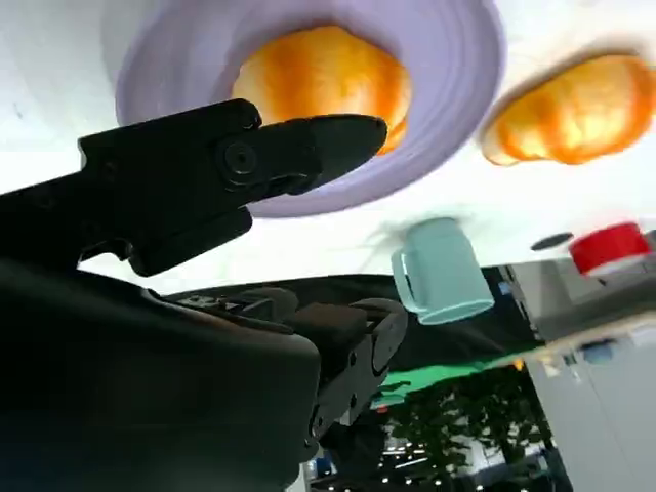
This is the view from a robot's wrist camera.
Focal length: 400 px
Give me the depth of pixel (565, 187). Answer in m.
The depth is 0.411 m.
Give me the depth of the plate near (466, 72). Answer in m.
The depth is 0.210 m.
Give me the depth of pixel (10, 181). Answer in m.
The depth is 0.244 m.
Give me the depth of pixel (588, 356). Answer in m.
The depth is 1.904 m.
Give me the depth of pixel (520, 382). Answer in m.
The depth is 3.762 m.
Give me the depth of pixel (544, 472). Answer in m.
The depth is 3.989 m.
